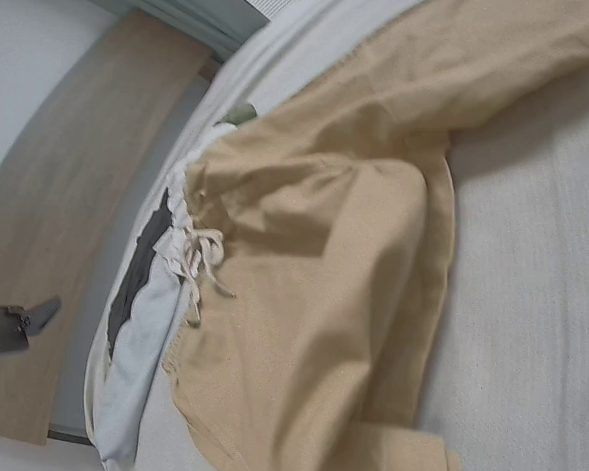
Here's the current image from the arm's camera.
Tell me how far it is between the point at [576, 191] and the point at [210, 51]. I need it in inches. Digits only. 61.3
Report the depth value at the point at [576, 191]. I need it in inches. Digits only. 4.2
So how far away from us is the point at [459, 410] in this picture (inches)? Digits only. 4.0
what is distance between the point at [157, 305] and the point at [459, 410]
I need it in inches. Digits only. 17.8
